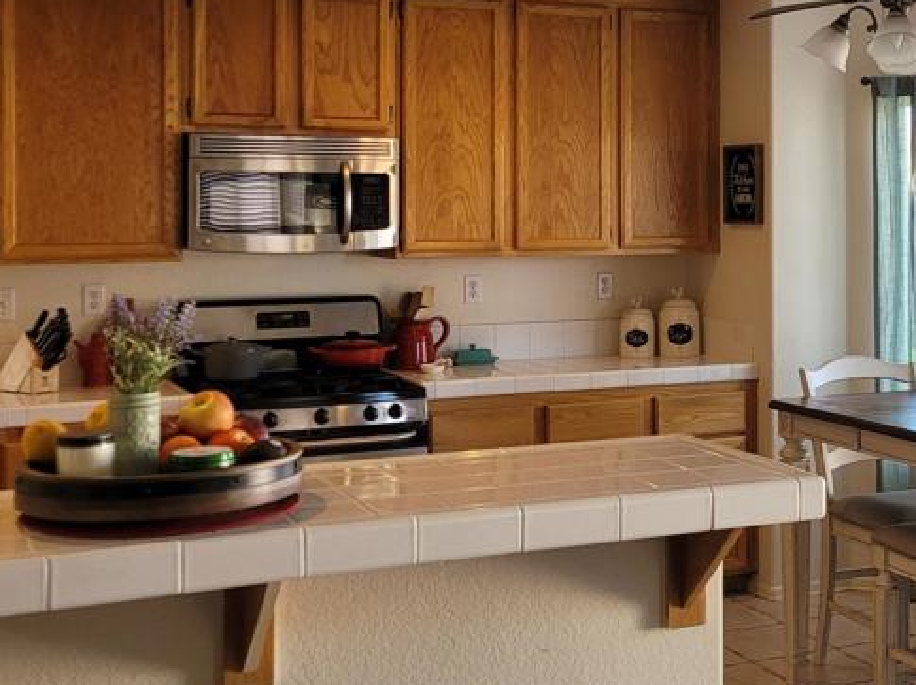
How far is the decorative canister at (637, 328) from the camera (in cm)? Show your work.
Edge pixels: (638, 301), (637, 361)
Actual size ≈ 25.8 cm
Apparent size = √((638 − 637)² + (361 − 301)²) = 60 px
Focal length ≈ 1450 px
Distance from the camera = focal length × actual size / apparent size = 1450 × 25.8 / 60 = 623.5 cm
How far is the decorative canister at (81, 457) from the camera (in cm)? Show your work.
Edge pixels: (54, 454), (115, 454)
Actual size ≈ 8.3 cm
Apparent size = 115 − 54 = 61 px
Distance from the camera = focal length × actual size / apparent size = 1450 × 8.3 / 61 = 197.3 cm
